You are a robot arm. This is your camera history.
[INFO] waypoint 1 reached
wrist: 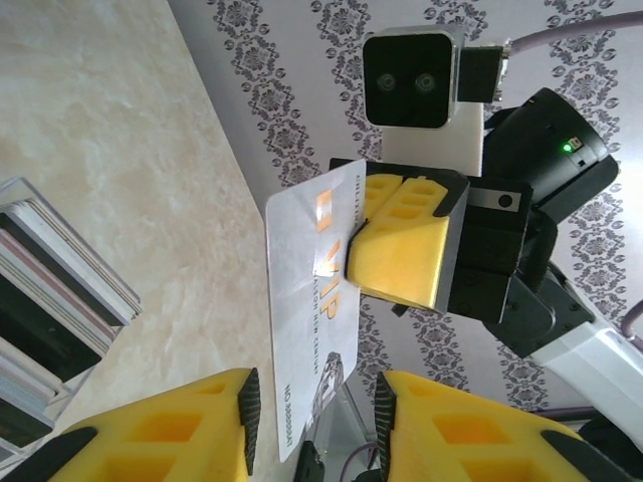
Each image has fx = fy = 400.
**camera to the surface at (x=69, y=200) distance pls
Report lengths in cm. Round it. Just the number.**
30

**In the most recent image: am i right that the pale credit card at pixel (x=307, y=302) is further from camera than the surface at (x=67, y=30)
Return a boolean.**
False

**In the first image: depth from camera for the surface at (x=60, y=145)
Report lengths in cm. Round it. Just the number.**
31

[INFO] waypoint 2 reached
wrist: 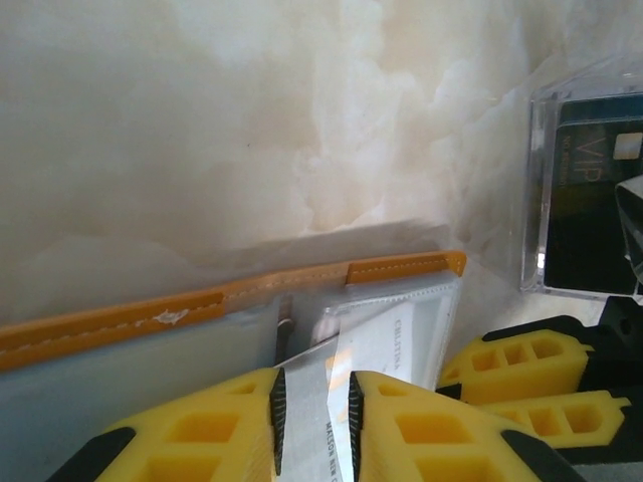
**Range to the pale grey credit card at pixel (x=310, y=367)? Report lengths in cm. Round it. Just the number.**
10

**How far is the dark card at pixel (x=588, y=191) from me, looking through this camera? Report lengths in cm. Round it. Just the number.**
18

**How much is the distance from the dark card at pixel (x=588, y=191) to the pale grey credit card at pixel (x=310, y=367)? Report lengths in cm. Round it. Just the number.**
16

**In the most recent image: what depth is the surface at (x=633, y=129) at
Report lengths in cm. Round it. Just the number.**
16

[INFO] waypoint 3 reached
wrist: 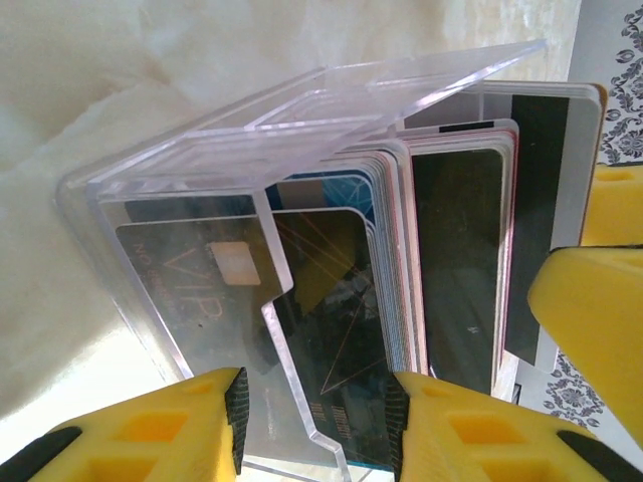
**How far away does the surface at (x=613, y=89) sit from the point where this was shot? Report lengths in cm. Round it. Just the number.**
43

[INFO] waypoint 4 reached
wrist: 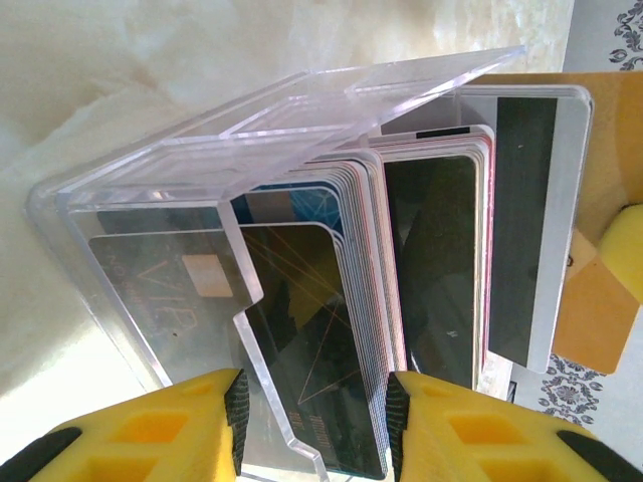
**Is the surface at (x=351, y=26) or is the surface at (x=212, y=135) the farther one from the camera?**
surface at (x=351, y=26)

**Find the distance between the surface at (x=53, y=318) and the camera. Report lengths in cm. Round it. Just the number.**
9

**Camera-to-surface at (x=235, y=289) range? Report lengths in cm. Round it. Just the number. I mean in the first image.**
50

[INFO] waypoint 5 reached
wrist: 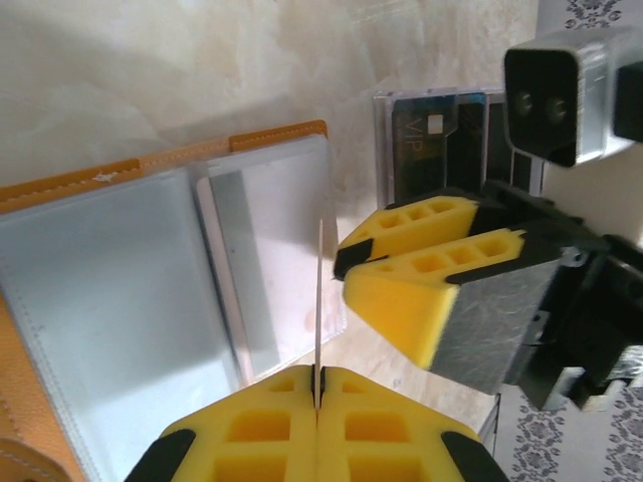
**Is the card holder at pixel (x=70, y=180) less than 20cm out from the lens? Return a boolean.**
True

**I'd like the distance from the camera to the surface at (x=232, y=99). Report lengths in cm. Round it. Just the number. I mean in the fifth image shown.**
16

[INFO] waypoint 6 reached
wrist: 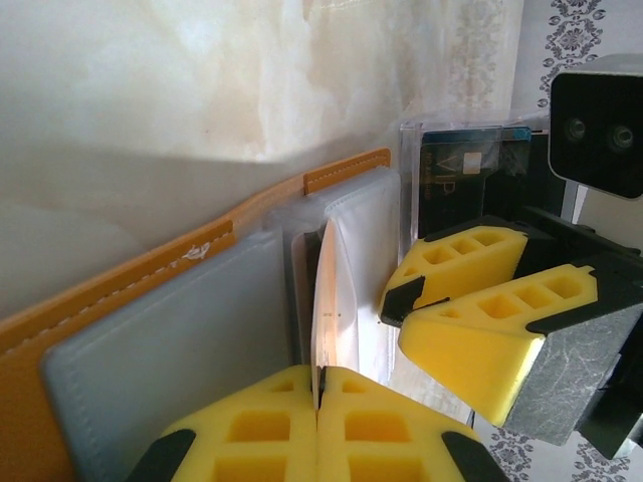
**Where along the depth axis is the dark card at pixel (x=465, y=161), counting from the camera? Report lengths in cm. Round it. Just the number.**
20

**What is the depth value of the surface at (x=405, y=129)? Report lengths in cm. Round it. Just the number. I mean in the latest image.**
20

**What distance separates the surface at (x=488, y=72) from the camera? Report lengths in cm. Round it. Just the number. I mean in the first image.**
17

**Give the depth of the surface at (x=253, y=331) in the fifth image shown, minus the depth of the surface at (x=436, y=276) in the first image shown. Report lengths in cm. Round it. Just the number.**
2

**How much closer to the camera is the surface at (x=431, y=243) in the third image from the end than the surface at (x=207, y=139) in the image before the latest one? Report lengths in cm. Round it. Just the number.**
6

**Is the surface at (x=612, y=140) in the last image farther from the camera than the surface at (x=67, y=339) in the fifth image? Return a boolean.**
True

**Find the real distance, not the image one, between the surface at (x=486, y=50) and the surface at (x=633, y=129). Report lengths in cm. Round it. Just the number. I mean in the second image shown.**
7

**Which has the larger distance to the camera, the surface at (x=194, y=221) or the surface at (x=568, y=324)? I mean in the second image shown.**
surface at (x=568, y=324)

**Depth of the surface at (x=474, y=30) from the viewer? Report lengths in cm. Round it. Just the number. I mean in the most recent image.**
32

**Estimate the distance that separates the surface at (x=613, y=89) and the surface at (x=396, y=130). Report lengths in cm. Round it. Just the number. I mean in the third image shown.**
48

